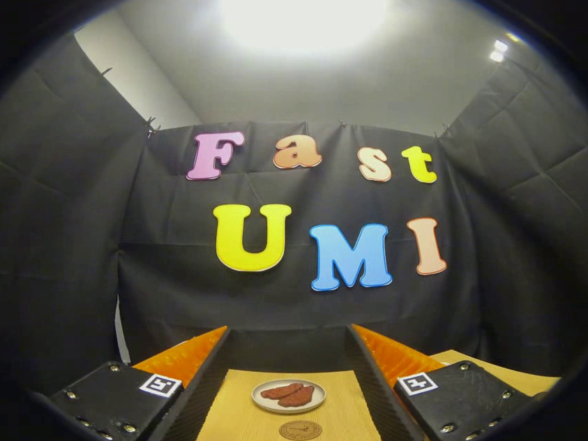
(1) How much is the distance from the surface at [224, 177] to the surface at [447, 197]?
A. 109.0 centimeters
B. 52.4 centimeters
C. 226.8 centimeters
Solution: A
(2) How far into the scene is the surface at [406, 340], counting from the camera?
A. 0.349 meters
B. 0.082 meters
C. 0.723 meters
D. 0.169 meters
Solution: C
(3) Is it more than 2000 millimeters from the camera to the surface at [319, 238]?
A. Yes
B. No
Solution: B
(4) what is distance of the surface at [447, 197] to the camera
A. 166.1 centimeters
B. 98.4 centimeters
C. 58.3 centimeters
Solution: B
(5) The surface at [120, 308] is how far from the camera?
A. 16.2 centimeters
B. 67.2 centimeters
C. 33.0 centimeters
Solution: B
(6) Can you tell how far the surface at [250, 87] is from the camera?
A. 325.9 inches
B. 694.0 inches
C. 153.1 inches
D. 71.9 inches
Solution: D
